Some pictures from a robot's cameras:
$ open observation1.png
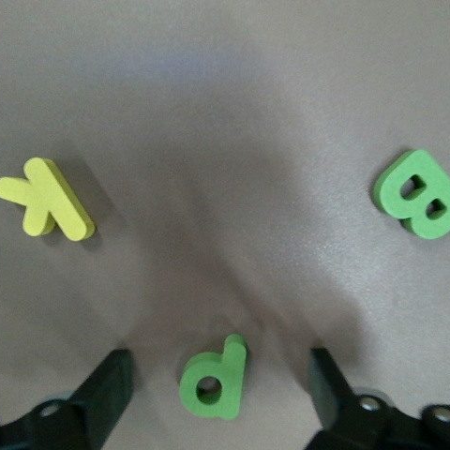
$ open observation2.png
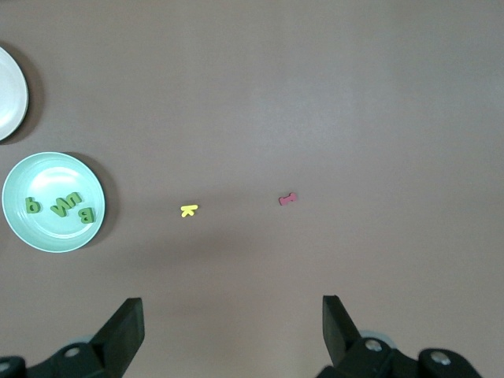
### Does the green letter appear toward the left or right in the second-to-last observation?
right

